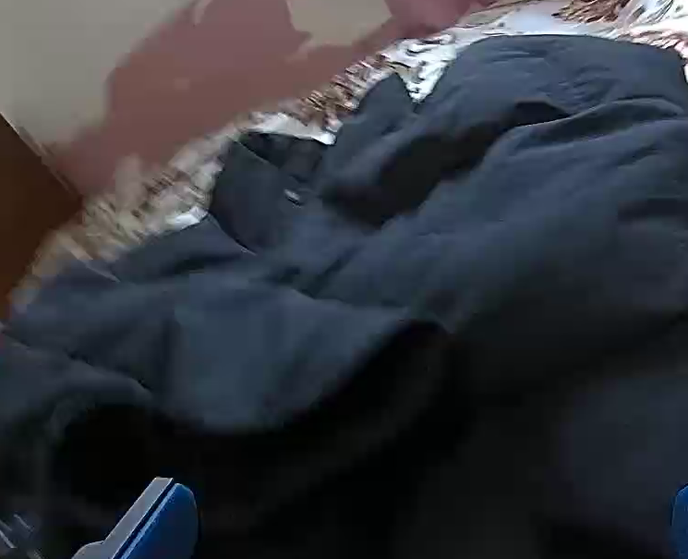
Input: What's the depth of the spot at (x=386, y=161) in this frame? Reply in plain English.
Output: 11.4 inches or so.
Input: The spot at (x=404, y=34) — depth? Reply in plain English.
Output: Estimated at 43.3 inches.
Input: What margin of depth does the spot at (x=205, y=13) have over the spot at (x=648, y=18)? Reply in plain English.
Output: Estimated 25.9 inches.
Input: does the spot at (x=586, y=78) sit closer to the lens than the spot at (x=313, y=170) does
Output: Yes
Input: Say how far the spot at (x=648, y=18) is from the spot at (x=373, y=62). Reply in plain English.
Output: My estimate is 17.8 inches.
